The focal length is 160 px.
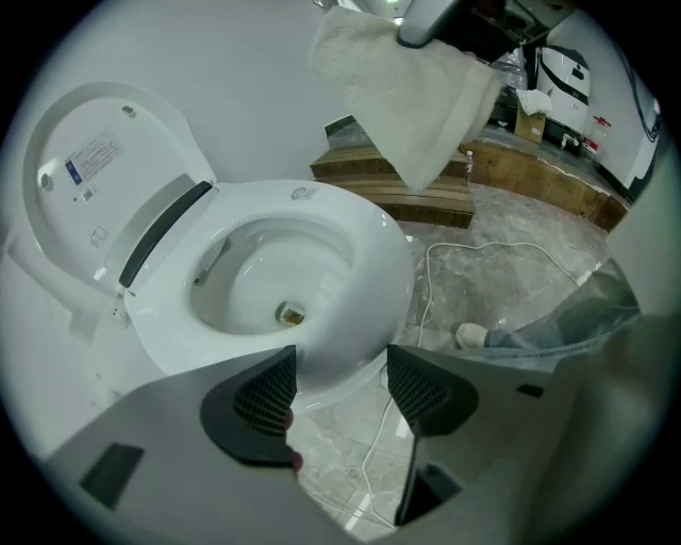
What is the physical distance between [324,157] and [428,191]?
32.43 inches

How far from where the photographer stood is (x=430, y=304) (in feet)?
1.69

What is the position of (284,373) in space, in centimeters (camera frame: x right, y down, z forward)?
(-2.8, 5.0, 6.9)

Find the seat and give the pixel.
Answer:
(367, 265)

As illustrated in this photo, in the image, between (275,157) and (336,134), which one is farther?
(336,134)

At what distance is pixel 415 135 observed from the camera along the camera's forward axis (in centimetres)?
10.6

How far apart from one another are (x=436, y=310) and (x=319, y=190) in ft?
1.71

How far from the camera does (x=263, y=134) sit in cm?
64.4

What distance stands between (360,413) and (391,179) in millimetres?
1095

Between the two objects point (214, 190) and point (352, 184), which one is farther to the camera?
point (352, 184)

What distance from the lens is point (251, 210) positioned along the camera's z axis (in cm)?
27.5

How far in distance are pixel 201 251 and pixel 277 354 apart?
1.026ft

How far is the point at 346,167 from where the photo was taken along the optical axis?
0.96 metres

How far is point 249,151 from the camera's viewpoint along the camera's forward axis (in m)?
0.61

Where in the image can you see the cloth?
(411, 92)

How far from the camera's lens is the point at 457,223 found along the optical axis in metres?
0.65

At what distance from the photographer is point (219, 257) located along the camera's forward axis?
1.034 feet

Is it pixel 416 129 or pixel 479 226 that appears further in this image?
pixel 479 226

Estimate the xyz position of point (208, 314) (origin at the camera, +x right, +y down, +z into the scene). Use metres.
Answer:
(-0.301, 0.097, 0.296)
